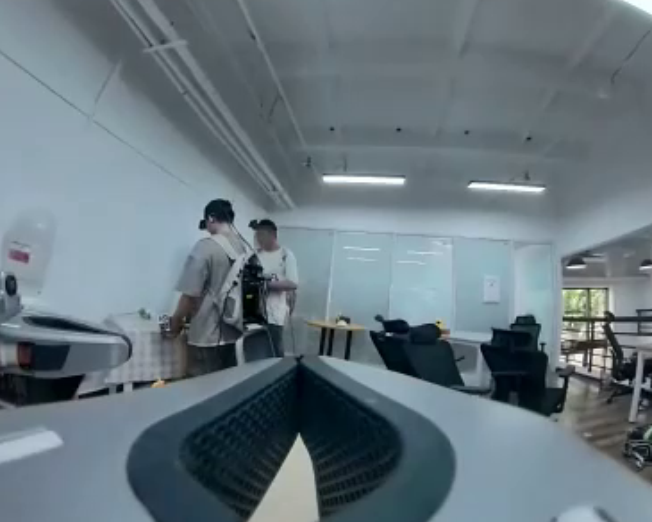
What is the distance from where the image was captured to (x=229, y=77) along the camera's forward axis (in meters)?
2.723

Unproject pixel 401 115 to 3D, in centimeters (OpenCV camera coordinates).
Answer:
(110.0, -204.1, 344.7)

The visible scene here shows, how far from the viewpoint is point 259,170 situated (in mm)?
3534

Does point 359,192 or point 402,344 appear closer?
point 402,344

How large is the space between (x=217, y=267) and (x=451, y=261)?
4.158 m

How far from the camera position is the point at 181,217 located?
2.692m

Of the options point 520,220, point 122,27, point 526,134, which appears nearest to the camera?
point 122,27

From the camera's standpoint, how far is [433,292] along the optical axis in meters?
4.543

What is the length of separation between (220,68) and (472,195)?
15.262 feet

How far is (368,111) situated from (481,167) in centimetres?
238.0

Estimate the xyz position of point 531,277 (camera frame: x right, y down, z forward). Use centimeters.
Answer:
(372.7, 39.1, 433.9)

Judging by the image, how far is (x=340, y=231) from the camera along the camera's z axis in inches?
193.06

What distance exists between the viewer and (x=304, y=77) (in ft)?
9.395

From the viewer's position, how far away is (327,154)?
442.0cm

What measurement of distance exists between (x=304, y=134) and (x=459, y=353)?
405.7 centimetres

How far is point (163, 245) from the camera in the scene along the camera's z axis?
2.449 m

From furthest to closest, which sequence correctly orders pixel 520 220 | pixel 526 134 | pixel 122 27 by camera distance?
1. pixel 520 220
2. pixel 526 134
3. pixel 122 27

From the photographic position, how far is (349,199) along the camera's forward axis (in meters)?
4.977

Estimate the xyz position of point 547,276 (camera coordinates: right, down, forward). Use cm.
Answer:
(407.8, 37.9, 429.0)

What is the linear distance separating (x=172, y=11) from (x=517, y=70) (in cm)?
370.5

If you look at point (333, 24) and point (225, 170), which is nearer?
point (333, 24)

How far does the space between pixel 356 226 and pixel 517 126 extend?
3.091 m

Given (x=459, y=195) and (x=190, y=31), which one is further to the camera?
(x=459, y=195)
